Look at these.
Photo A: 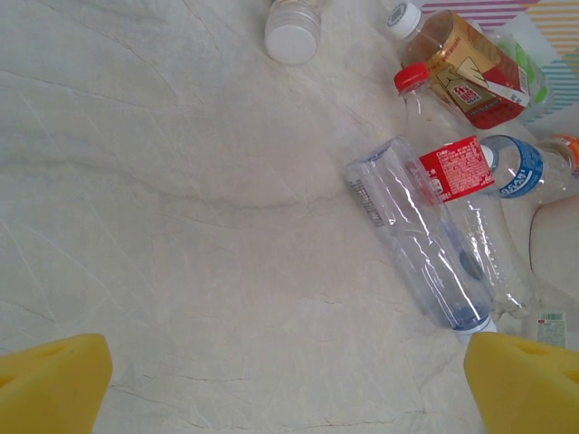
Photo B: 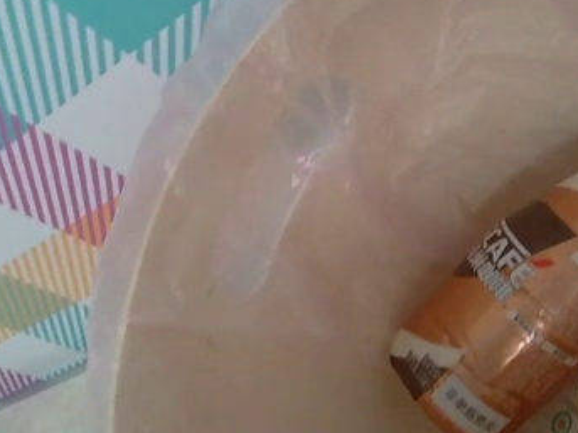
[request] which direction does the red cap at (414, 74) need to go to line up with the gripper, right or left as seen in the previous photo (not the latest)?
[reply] left
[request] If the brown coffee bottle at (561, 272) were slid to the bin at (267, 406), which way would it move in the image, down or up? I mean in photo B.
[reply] down
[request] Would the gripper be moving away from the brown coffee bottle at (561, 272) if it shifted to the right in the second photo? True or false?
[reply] false
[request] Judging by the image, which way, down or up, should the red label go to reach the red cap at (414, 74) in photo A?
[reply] up
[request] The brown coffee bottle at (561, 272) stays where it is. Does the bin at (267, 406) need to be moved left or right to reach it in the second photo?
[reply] right
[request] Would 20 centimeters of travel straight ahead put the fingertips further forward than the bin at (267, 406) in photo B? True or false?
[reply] true
